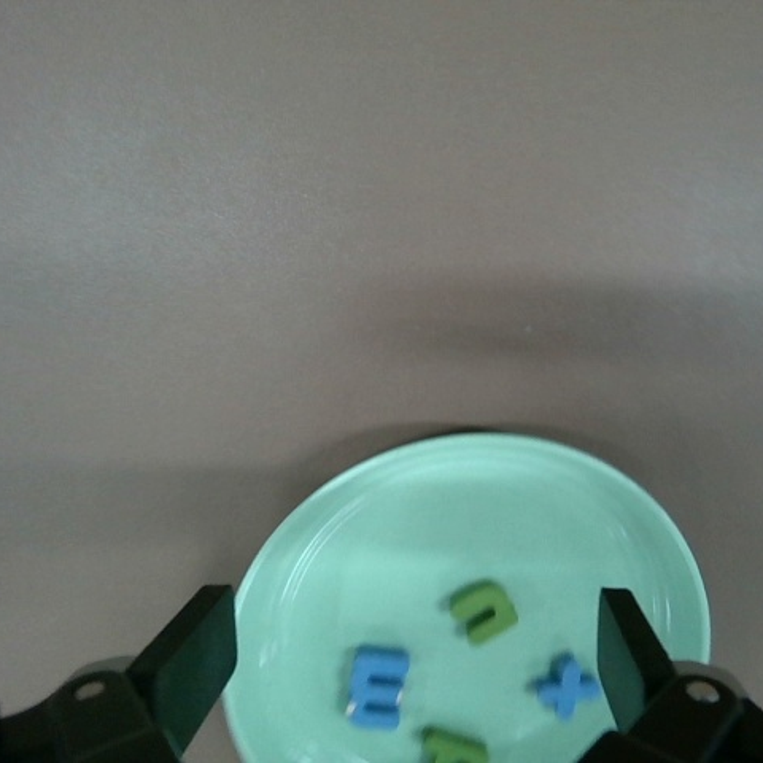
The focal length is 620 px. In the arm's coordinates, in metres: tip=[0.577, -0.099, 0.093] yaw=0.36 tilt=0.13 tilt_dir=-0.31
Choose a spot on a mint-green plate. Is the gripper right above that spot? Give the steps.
Mint-green plate: at (437, 515)
Where the gripper would land: (407, 503)
Offset right in the image: about 0.013 m
Offset up in the image: about -0.006 m
Image right, in the arm's axes = (cos(yaw), sin(yaw)) = (cos(0.36), sin(0.36)) = (0.936, 0.352)
Image up, in the arm's axes = (-sin(yaw), cos(yaw)) = (-0.352, 0.936)
Move = offset right * image right + offset up * image up = 0.013 * (0.936, 0.352) + (-0.006) * (-0.352, 0.936) = (0.014, -0.001) m
Target = tip + move = (0.577, -0.099) + (0.014, -0.001) = (0.591, -0.100) m
Length of the move = sqrt(0.014^2 + (-0.001)^2) = 0.014 m
Lined up (within 0.02 m)? 0.014 < 0.02, so yes
